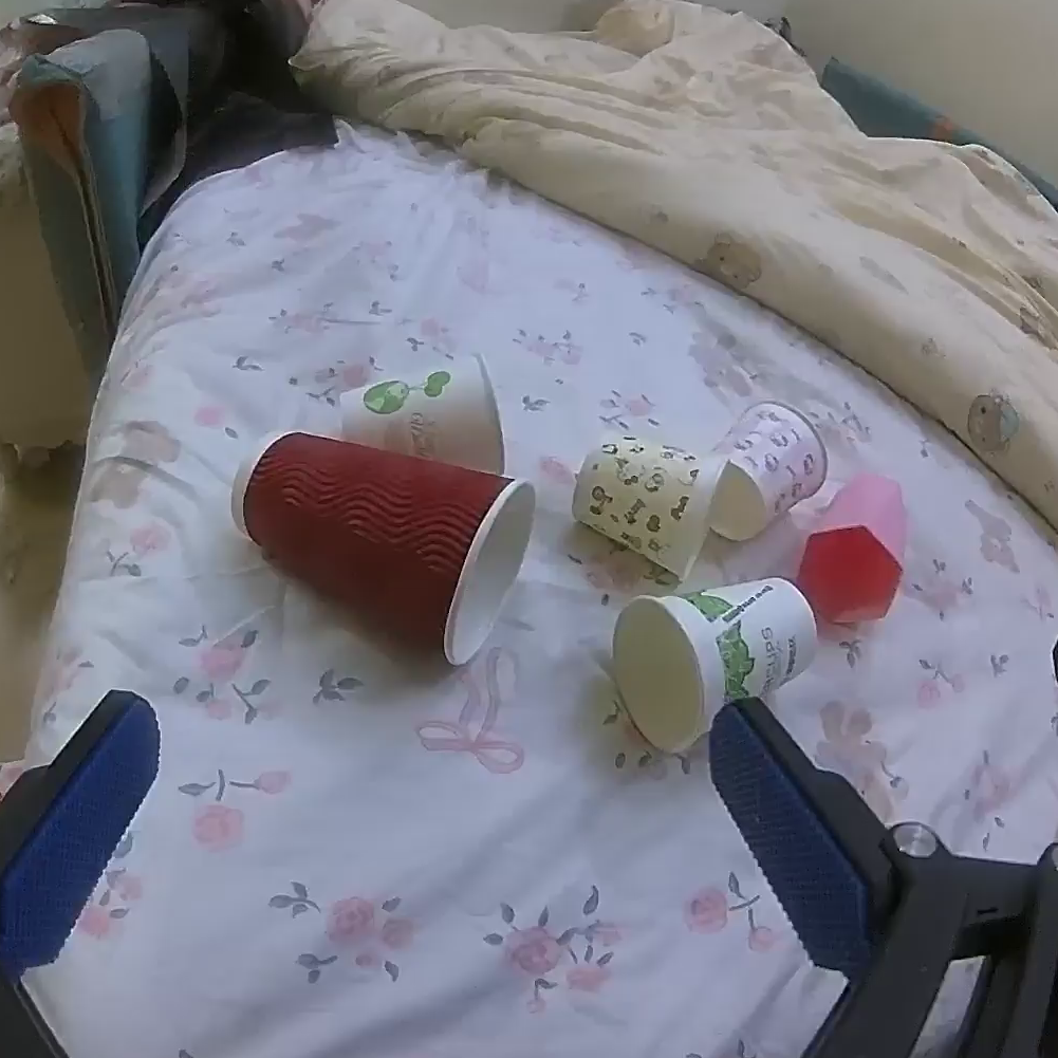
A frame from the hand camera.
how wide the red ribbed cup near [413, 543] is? The red ribbed cup near [413, 543] measures 7.0 cm across.
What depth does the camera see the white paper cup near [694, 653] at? The estimated depth of the white paper cup near [694, 653] from the camera is 23.7 cm.
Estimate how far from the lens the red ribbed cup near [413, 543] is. The distance from the camera to the red ribbed cup near [413, 543] is 25.4 cm.
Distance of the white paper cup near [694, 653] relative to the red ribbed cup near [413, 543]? As the crow flies, the red ribbed cup near [413, 543] to the white paper cup near [694, 653] is 12.0 cm.
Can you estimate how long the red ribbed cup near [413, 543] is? Judging from the image, the red ribbed cup near [413, 543] is about 14.0 cm long.
